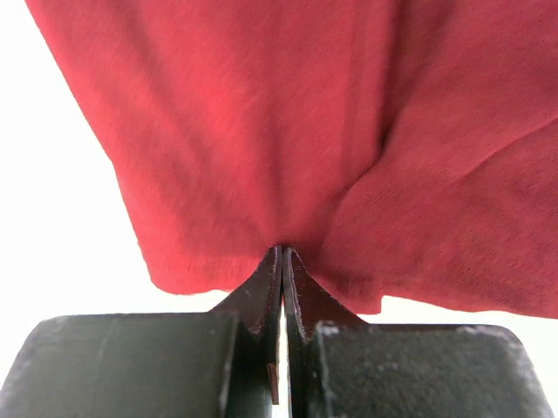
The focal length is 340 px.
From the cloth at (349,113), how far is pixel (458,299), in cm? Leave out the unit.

8.5

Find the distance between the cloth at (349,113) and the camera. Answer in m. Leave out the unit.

0.119

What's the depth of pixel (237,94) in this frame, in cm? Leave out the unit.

11.9

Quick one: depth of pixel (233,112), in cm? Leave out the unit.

12.2

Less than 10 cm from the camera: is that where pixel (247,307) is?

Yep

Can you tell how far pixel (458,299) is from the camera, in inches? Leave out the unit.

5.4

